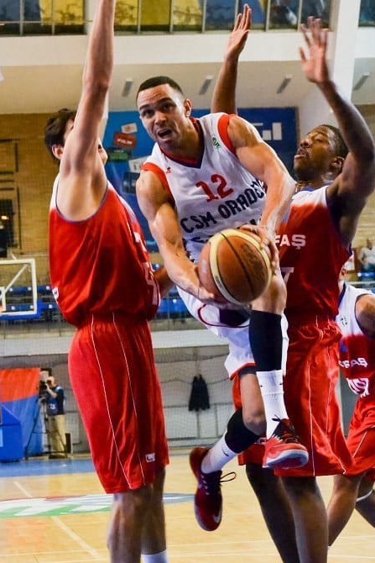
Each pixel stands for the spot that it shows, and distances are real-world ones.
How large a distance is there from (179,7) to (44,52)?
3.69 metres

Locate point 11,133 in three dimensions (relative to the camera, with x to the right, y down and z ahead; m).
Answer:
(-5.07, -4.26, 26.50)

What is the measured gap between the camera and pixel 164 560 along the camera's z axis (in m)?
4.60

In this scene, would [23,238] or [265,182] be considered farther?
[23,238]

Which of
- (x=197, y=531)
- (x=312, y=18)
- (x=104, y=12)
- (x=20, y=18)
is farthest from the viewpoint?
(x=20, y=18)

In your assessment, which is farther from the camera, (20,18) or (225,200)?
(20,18)

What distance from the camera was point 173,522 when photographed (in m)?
9.32

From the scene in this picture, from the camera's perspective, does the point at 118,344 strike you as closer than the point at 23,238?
Yes

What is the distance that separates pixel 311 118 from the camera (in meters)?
25.9

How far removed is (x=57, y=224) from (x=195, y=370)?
71.2ft

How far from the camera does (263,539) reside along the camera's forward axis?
25.5 feet

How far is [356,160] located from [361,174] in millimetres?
76

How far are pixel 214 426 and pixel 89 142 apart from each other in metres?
21.9

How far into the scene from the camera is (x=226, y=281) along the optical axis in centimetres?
383

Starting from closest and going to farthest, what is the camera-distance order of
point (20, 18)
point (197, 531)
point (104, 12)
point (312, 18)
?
point (104, 12), point (312, 18), point (197, 531), point (20, 18)

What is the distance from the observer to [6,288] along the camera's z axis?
22.1 m

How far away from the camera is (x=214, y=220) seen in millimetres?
4624

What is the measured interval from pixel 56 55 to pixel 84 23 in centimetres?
113

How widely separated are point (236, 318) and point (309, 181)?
3.21ft

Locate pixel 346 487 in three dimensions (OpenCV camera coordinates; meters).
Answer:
(0.92, 1.20, 5.37)

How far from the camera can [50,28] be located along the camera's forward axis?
78.0 ft

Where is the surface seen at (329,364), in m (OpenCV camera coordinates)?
(0.68, 0.39, 4.42)

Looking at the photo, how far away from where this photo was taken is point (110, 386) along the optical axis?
165 inches
